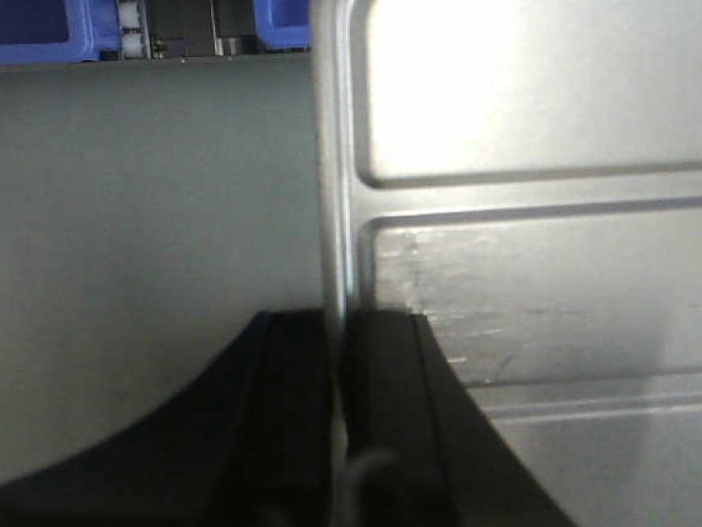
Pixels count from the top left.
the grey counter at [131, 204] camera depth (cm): 90.2
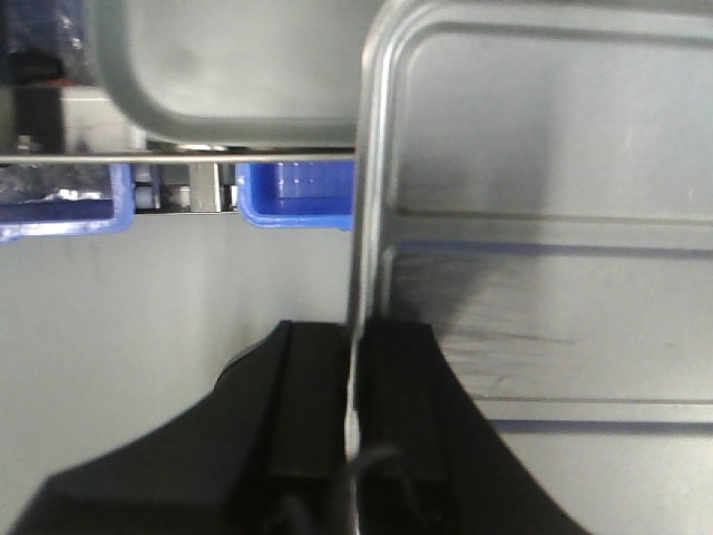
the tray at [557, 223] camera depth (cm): 12.9
